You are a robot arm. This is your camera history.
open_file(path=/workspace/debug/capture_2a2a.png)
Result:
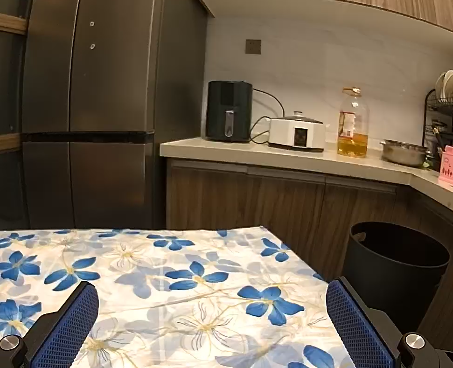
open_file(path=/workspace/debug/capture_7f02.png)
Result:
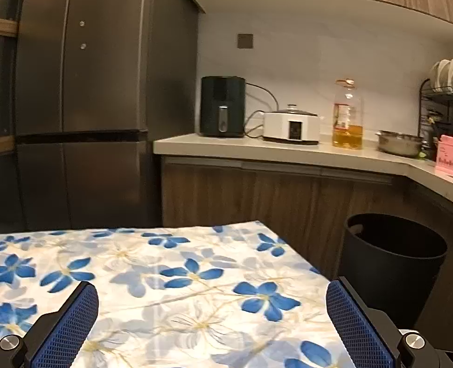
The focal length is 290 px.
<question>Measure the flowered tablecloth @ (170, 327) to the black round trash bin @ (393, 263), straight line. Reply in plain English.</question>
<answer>The estimated distance from the black round trash bin @ (393, 263) to the flowered tablecloth @ (170, 327) is 13.6 in.</answer>
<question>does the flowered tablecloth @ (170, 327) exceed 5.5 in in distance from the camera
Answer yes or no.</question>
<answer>Yes.</answer>
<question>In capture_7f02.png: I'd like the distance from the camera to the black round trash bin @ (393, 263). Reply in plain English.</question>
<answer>The black round trash bin @ (393, 263) has a depth from the camera of 15.1 in.</answer>
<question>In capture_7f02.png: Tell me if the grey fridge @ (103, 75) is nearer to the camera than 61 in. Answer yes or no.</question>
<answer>Yes.</answer>
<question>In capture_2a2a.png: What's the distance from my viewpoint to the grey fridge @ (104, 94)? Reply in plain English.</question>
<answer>In camera coordinates, the grey fridge @ (104, 94) has a depth of 37.2 in.</answer>
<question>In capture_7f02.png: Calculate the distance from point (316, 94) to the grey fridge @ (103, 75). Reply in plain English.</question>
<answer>The vector from point (316, 94) to the grey fridge @ (103, 75) has a length of 42.2 in.</answer>
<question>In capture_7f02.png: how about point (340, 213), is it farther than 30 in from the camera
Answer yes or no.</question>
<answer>Yes.</answer>
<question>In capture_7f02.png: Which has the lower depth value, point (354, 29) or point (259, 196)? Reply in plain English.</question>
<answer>Of point (354, 29) and point (259, 196), nearest the camera position is point (259, 196).</answer>
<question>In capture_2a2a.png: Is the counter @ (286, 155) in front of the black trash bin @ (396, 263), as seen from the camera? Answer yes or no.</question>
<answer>No.</answer>
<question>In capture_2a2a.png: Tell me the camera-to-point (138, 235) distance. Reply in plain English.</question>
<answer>The camera is separated from point (138, 235) by 22.9 in.</answer>
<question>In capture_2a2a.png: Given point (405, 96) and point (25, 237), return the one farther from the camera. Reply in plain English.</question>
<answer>Comparing how far point (405, 96) and point (25, 237) are from the camera, the farther is point (405, 96).</answer>
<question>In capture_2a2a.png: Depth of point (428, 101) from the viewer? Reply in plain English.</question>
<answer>Point (428, 101) is at a depth of 50.8 in.</answer>
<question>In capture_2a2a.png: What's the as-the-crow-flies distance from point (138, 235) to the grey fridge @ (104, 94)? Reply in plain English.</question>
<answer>Measured point to point, point (138, 235) and the grey fridge @ (104, 94) are 24.7 in apart.</answer>
